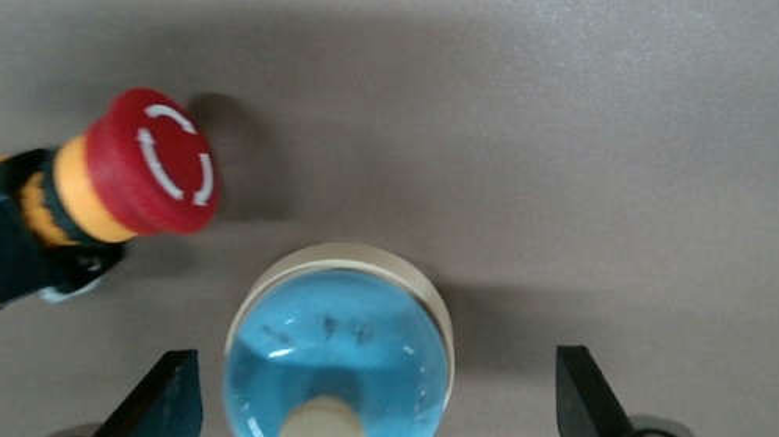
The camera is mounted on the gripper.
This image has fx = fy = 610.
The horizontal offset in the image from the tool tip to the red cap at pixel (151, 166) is 5.2 cm left.
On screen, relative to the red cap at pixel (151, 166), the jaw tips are lower.
